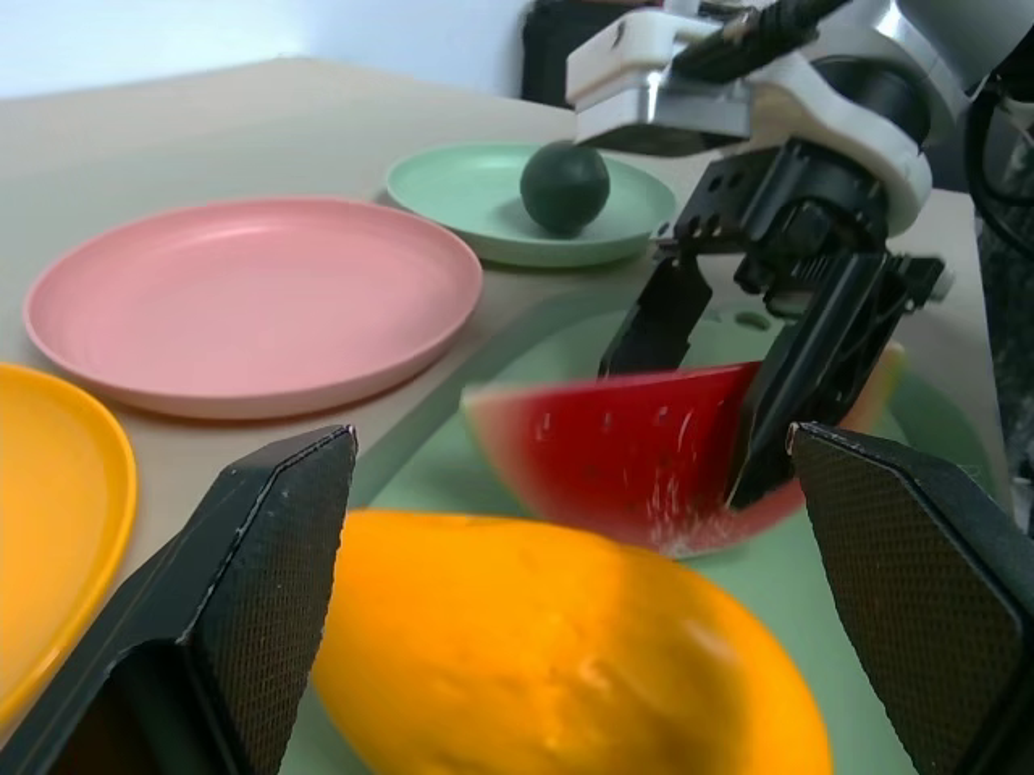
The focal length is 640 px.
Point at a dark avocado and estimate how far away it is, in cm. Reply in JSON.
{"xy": [566, 181], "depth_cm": 38.5}
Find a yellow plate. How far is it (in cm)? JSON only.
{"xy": [67, 452], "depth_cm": 21.3}
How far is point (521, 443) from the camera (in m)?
0.173
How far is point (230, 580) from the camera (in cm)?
6.2
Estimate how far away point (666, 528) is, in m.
0.183
